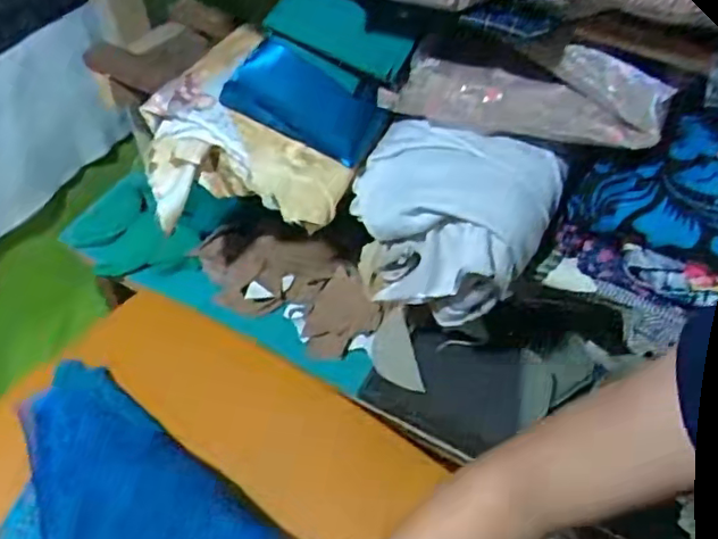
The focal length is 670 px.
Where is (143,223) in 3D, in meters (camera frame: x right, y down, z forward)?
(-0.320, -0.068, 0.988)

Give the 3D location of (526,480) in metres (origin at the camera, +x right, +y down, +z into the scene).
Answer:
(0.103, 0.129, 0.407)

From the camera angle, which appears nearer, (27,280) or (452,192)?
(452,192)

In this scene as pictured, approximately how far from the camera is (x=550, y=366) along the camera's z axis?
0.842 m

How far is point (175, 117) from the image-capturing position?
69.4 centimetres

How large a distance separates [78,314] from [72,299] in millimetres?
28

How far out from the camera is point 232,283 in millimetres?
921

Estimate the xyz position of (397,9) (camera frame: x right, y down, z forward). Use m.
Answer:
(0.030, -0.206, 0.528)

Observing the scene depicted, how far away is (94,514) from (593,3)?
542 millimetres

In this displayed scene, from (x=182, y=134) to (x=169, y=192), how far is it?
65 millimetres

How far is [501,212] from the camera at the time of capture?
583mm

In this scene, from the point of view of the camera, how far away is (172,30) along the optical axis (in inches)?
38.76

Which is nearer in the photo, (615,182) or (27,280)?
(615,182)

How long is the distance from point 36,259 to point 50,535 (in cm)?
58.3

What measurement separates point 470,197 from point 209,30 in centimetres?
61.0

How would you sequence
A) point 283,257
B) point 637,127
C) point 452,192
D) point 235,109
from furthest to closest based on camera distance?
point 283,257 > point 235,109 > point 452,192 > point 637,127

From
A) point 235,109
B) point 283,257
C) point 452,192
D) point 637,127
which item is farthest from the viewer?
point 283,257

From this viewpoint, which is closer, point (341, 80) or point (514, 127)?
point (514, 127)

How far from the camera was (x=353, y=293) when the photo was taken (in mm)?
947

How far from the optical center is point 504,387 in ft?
2.753

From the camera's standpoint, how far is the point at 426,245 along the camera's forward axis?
0.626 metres

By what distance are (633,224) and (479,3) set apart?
8.57 inches

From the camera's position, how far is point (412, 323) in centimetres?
87.3
